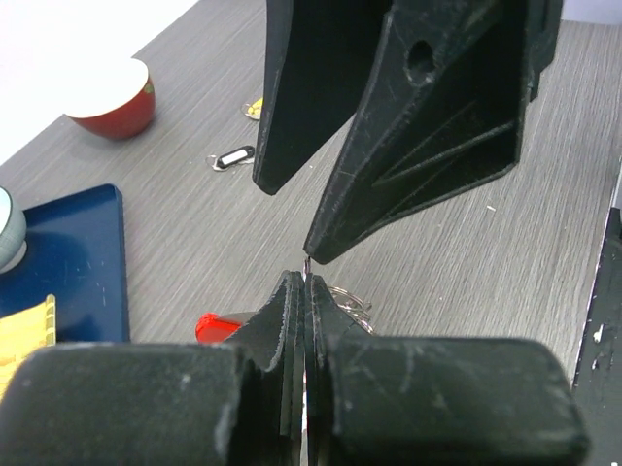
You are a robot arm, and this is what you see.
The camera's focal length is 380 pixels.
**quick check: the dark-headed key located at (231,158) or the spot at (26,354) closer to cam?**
The spot at (26,354), I think.

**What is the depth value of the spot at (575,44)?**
48.4 cm from the camera.

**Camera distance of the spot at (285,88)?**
Roughly 14.3 cm from the viewpoint.

